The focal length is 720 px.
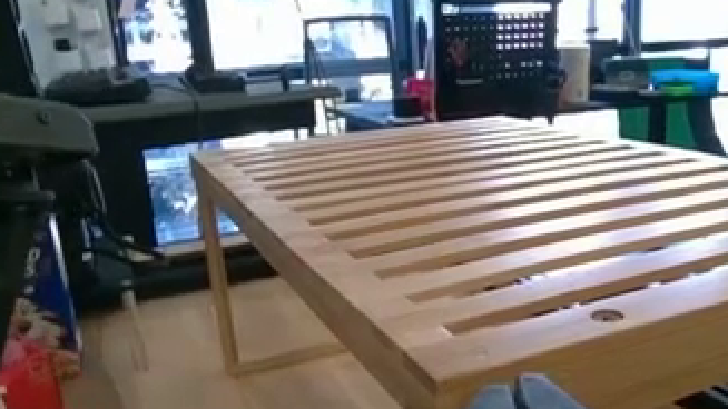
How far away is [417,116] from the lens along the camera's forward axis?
106.60 inches

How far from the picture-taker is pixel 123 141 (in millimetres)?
1117

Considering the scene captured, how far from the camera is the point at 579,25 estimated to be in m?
4.482

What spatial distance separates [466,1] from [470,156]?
2.202m

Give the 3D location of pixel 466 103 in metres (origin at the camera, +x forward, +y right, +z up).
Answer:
(2.577, 0.370, 0.353)

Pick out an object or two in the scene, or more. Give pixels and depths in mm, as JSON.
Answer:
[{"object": "shelf", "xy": [613, 236], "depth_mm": 257}]

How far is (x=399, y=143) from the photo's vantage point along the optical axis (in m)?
0.497

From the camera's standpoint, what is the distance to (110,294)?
72.6 cm

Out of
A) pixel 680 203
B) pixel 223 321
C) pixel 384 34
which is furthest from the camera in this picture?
pixel 384 34

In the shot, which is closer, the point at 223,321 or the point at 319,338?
the point at 223,321

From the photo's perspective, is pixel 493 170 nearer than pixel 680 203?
No

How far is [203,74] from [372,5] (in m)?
2.743

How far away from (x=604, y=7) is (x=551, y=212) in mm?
4614

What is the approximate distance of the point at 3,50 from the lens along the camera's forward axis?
61.6 centimetres

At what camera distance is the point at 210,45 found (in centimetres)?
163.4

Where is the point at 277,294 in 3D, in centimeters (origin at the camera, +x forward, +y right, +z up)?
(71.7, -8.2, -9.0)

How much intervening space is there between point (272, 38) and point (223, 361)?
3.394 metres

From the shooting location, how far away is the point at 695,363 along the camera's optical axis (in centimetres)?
19.5
